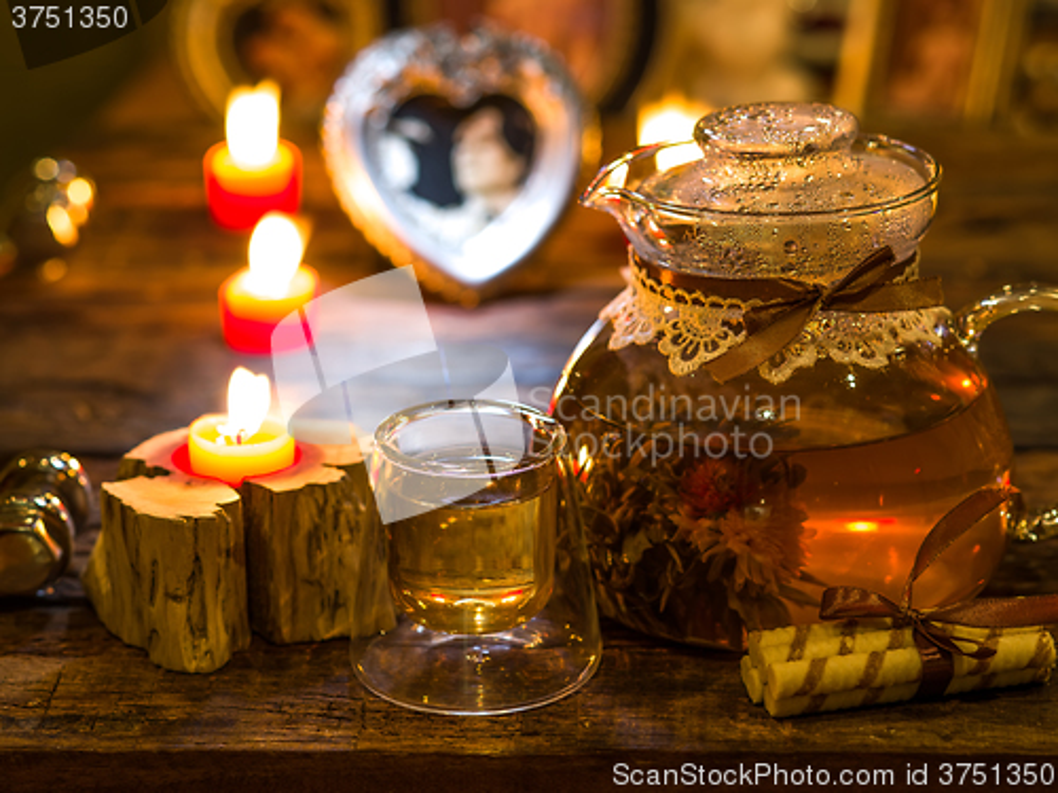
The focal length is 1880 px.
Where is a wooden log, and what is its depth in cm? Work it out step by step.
Location: (297, 542)
Opposite edges: (155, 436), (394, 618)
Apparent size = √((394 - 155)² + (618 - 436)²) = 300 px
True size ≈ 8.0 cm
Depth = focal length · true size / apparent size = 1880 · 8.0 / 300 = 50.1 cm
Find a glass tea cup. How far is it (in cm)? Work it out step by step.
Location: (479, 561)
Opposite edges: (470, 400), (487, 711)
Apparent size = √((487 - 470)² + (711 - 400)²) = 311 px
True size ≈ 7.9 cm
Depth = focal length · true size / apparent size = 1880 · 7.9 / 311 = 47.8 cm
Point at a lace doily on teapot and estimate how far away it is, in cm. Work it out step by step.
Location: (726, 330)
Opposite edges: (599, 314), (938, 343)
Apparent size = √((938 - 599)² + (343 - 314)²) = 340 px
True size ≈ 8.7 cm
Depth = focal length · true size / apparent size = 1880 · 8.7 / 340 = 48.1 cm
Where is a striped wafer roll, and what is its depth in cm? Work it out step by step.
Location: (894, 692)
Opposite edges: (767, 707), (1048, 673)
Apparent size = √((1048 - 767)² + (707 - 673)²) = 283 px
True size ≈ 7.0 cm
Depth = focal length · true size / apparent size = 1880 · 7.0 / 283 = 46.5 cm
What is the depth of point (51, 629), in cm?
51.0
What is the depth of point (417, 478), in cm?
46.5
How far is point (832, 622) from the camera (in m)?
0.477
